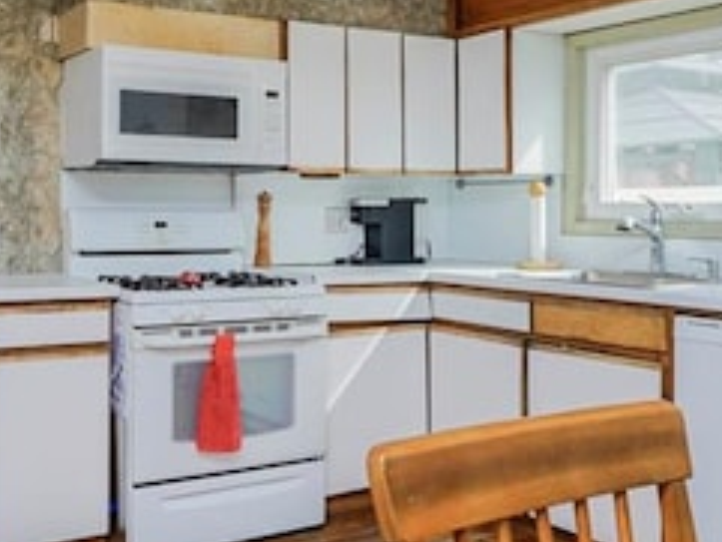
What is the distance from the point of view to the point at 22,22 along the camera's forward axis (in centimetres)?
338

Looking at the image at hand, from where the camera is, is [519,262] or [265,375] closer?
[265,375]

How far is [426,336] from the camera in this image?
3.89 metres

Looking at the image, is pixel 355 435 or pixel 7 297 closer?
pixel 7 297

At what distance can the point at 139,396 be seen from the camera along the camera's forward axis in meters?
3.07

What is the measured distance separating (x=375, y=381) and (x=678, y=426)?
2.65m

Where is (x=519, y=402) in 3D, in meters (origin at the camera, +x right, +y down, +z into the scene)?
(0.52, 0.45, 3.57)

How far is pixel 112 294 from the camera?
10.2ft

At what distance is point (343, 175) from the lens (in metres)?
4.06

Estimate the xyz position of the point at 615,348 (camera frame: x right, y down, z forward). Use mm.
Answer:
(766, 233, 3273)

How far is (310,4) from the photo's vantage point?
12.7 feet

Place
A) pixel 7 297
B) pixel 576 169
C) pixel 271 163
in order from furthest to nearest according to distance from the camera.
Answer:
pixel 576 169
pixel 271 163
pixel 7 297

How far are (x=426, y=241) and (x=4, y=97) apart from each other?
6.86 feet

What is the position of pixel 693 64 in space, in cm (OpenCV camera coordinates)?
(123, -80, 396)

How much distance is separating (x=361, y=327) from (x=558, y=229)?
3.82 feet

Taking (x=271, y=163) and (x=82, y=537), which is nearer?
(x=82, y=537)

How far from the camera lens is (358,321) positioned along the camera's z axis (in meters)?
3.69

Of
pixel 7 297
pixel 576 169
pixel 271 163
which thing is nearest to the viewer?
pixel 7 297

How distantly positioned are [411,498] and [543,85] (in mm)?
3647

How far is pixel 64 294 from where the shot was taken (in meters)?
3.00

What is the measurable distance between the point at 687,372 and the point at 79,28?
2248 mm

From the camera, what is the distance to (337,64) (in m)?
3.91

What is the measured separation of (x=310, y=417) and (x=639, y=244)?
1.53 m
